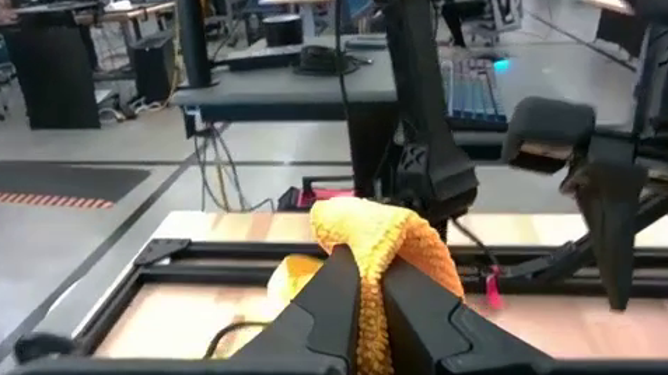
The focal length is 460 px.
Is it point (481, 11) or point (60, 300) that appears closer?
point (60, 300)

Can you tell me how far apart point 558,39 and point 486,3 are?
3.218ft

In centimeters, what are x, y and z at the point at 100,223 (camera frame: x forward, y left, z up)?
(238.2, 125.0, -19.1)

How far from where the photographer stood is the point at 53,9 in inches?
134.04

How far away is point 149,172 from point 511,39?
145.37 inches

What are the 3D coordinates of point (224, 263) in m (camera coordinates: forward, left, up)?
(0.602, 0.146, -0.102)

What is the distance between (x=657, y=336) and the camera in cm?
46.5

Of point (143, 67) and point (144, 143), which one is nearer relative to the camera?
point (144, 143)

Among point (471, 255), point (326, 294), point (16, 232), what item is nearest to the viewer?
point (326, 294)

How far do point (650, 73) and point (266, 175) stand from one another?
2573mm

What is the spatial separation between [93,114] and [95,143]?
0.39 meters

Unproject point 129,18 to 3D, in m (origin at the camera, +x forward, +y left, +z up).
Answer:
(4.075, 1.874, 1.546)

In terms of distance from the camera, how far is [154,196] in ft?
8.55

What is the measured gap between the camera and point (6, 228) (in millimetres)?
2377

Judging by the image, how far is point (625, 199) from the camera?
231mm

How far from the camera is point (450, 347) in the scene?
0.06 meters

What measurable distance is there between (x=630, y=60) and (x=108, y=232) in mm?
4500

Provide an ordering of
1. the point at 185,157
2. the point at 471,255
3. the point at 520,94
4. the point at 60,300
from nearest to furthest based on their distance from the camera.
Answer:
the point at 471,255, the point at 520,94, the point at 60,300, the point at 185,157

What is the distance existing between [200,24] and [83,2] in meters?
3.51

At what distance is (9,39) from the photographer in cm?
341.5

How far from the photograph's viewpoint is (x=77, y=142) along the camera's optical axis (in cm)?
346.7

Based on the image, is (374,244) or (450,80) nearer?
(374,244)

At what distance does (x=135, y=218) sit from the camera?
240.6 cm
